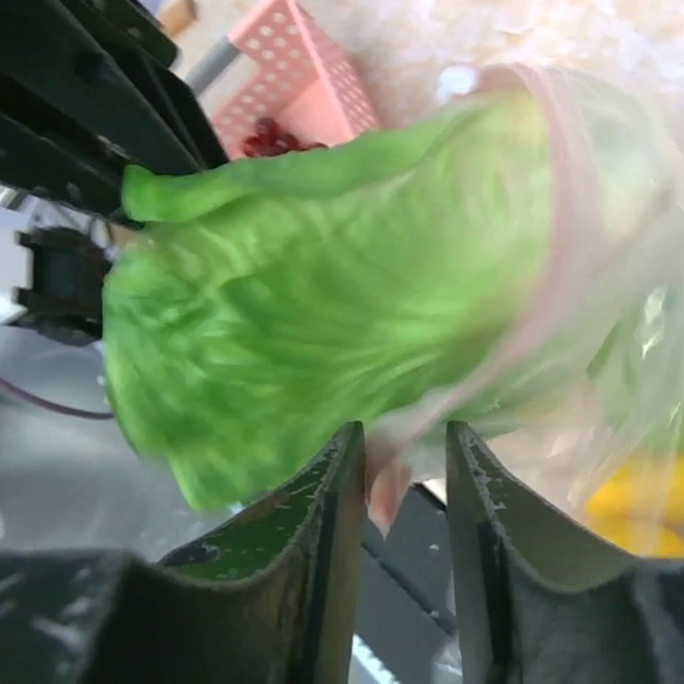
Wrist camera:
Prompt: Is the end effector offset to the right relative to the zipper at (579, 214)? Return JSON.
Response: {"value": false}

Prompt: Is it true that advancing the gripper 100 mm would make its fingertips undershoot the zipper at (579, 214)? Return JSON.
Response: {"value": false}

